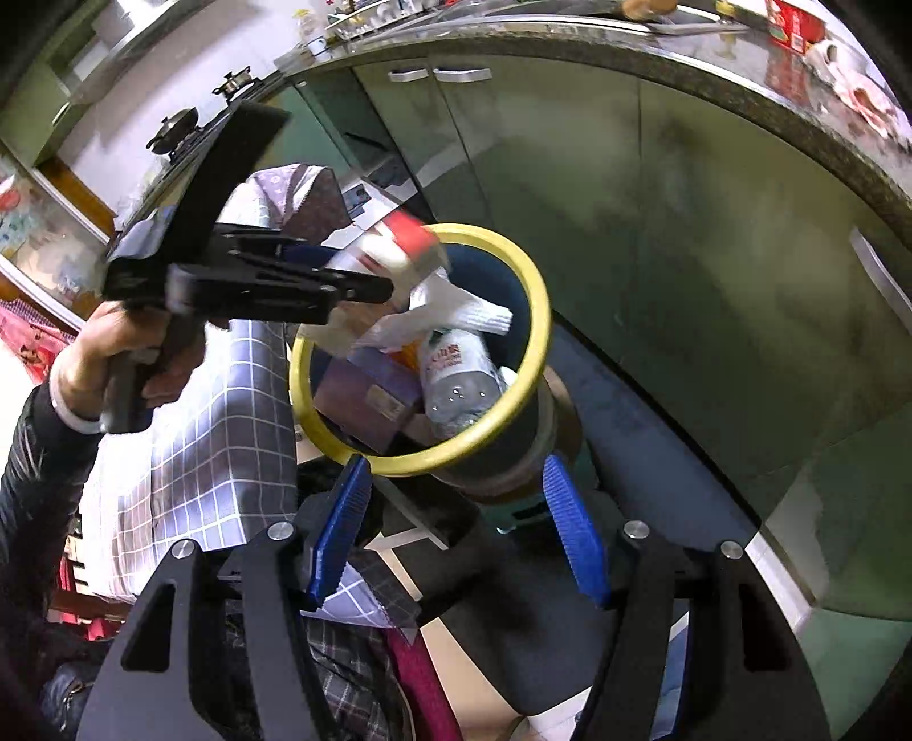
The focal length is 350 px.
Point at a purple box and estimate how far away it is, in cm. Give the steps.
Pixel: (369, 392)
Edges: (344, 432), (391, 359)
Apparent size = √((391 − 344)² + (432 − 359)²) = 87 px
Real size ≈ 7.4 cm
Depth = focal length × real size ÷ apparent size = 350 × 7.4 ÷ 87 = 29.8 cm
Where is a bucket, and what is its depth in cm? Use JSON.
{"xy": [489, 266], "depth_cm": 30.4}
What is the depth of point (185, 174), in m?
1.09
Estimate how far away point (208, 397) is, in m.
0.27
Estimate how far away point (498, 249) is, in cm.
28.0
